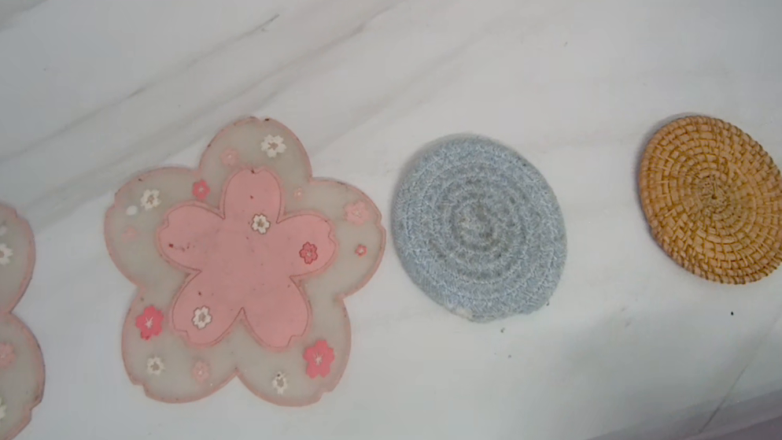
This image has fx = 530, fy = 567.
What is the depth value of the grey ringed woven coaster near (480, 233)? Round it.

Approx. 32 centimeters

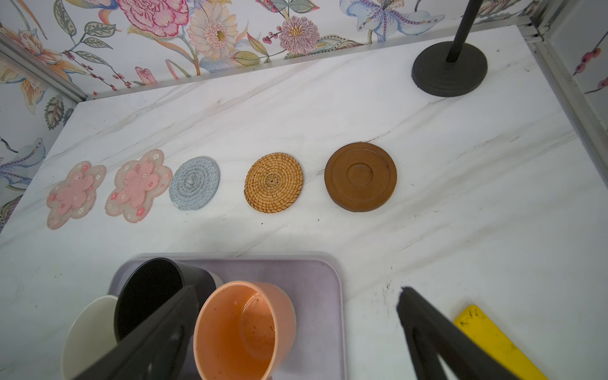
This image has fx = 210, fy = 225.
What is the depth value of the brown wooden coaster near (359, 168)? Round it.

Approx. 34 centimeters

